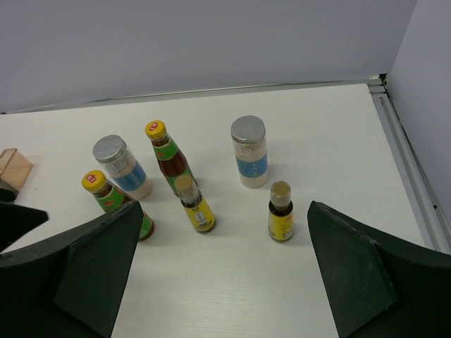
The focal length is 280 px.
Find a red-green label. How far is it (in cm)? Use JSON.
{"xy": [166, 151], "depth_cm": 46.9}
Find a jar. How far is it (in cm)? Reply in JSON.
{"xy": [248, 130], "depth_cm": 46.0}
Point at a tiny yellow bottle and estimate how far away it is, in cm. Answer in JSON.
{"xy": [201, 216], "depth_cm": 47.2}
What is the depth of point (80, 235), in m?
0.095
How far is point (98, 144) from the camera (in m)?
0.499
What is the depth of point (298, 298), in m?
0.434
